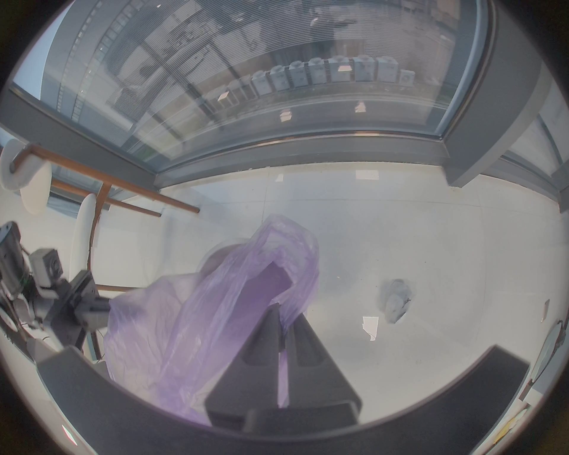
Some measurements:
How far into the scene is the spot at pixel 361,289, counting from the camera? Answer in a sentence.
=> From the viewpoint of this photo, the spot at pixel 361,289 is 0.377 m away.
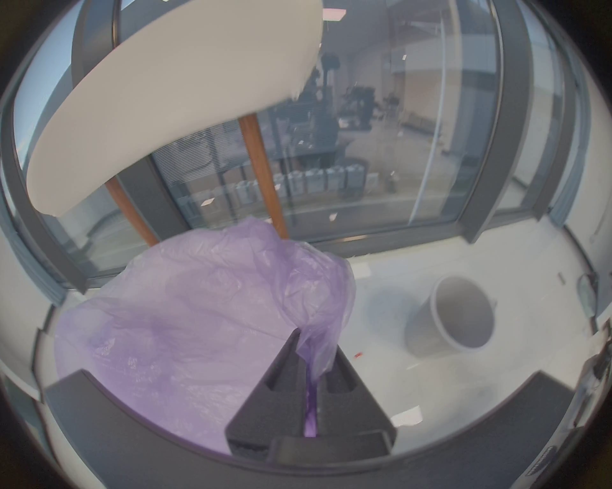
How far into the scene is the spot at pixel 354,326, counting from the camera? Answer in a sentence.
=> From the viewpoint of this photo, the spot at pixel 354,326 is 0.523 m away.
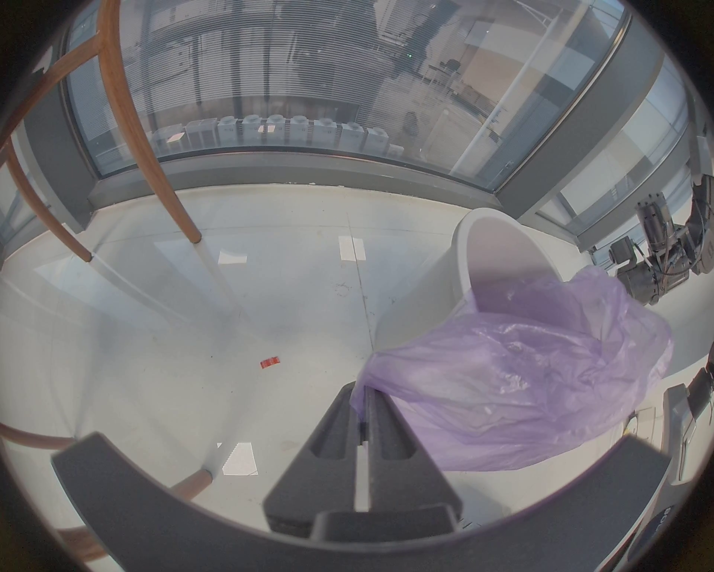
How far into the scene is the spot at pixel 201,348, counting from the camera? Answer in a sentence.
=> From the viewpoint of this photo, the spot at pixel 201,348 is 0.239 m away.
